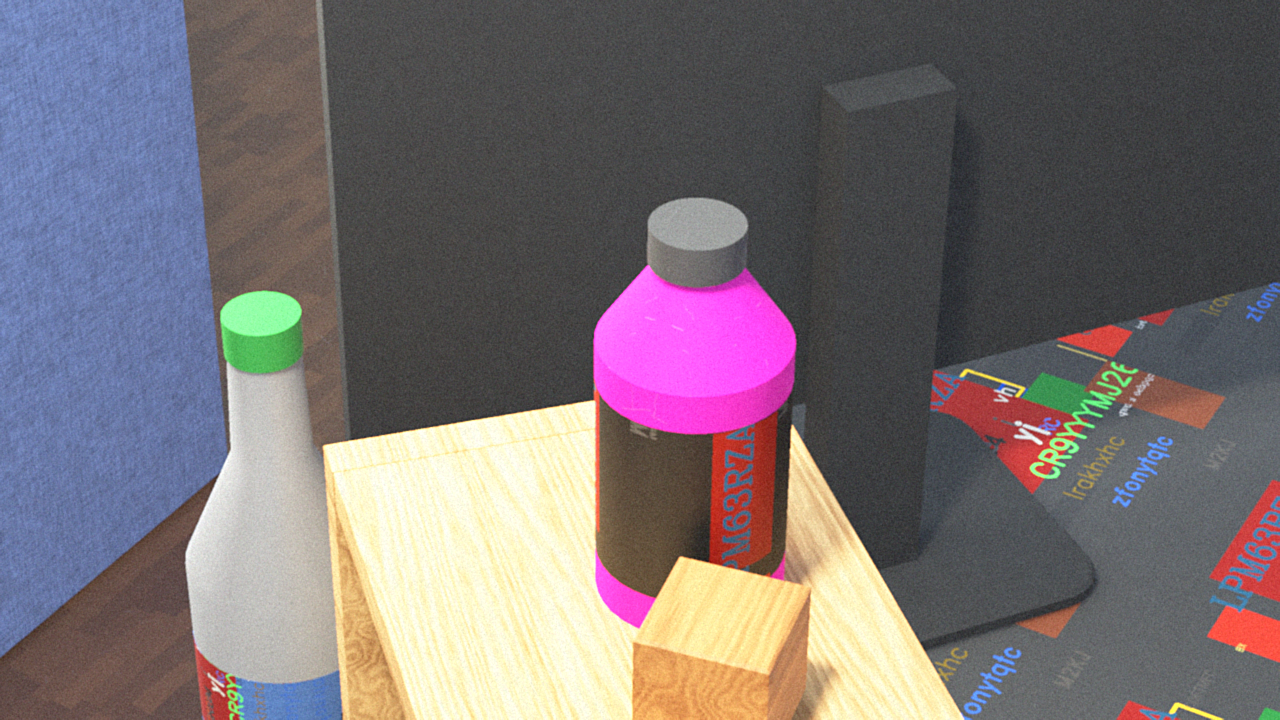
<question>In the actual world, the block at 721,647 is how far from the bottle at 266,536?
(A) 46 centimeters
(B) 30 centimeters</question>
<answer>(B) 30 centimeters</answer>
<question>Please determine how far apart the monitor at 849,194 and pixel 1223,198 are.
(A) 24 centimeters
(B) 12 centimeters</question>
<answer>(A) 24 centimeters</answer>
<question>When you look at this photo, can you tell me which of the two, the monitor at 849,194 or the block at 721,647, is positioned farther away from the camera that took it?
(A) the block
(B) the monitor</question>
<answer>(B) the monitor</answer>
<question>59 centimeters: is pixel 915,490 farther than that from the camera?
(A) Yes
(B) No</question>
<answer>(A) Yes</answer>
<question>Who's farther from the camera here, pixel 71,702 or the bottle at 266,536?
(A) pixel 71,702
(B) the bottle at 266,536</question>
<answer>(A) pixel 71,702</answer>
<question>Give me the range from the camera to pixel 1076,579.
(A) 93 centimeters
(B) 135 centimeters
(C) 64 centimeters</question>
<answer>(B) 135 centimeters</answer>
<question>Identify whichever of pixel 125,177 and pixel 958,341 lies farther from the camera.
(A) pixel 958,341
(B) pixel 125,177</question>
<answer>(B) pixel 125,177</answer>
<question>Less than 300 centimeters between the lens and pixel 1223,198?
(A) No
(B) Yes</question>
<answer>(B) Yes</answer>
